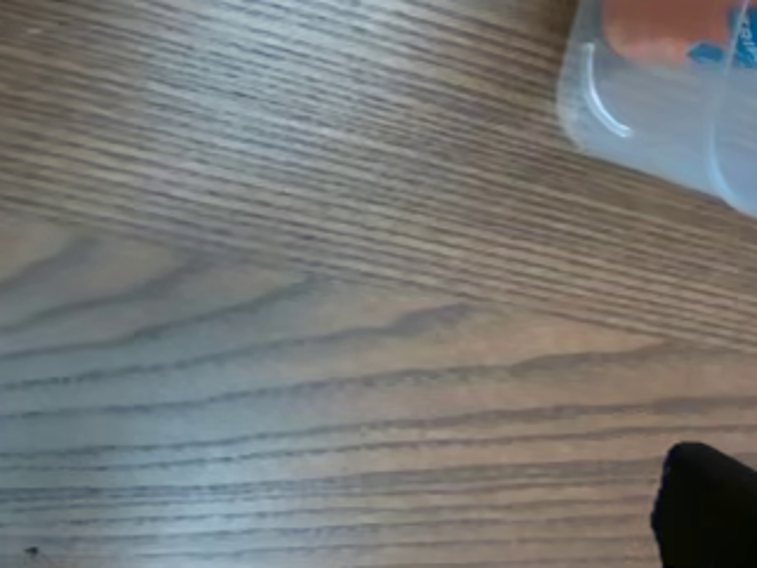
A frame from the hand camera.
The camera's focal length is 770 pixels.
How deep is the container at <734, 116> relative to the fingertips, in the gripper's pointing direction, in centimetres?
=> 6.6
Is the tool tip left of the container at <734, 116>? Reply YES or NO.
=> YES.
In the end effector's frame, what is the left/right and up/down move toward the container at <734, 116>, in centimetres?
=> right: 8.5 / up: 2.3
